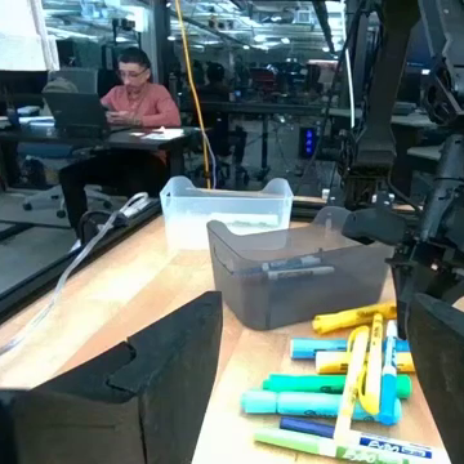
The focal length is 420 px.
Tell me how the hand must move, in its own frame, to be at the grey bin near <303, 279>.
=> Right: 0.6 in; down: 5.1 in; forward: 11.3 in.
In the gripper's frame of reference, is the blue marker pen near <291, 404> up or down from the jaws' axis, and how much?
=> Down: 6.7 in.
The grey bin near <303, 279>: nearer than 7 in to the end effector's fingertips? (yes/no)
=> No.
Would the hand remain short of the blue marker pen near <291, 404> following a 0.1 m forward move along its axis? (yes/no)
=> Yes.
